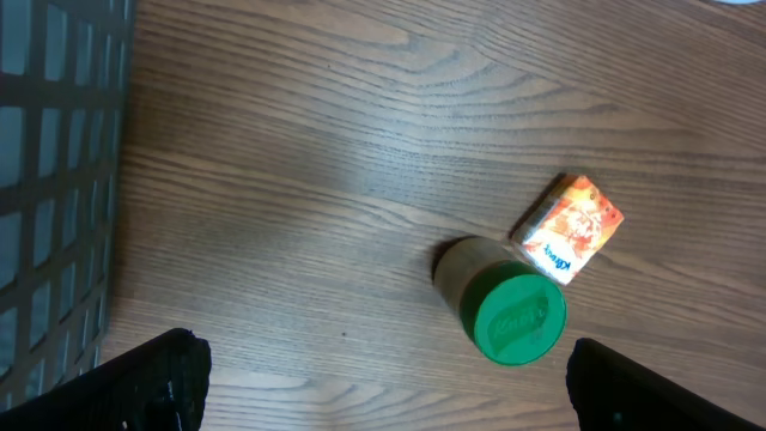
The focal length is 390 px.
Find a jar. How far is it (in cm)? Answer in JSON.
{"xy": [506, 303], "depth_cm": 24.5}
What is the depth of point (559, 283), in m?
0.35
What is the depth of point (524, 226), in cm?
31.7
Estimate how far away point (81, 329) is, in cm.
21.0
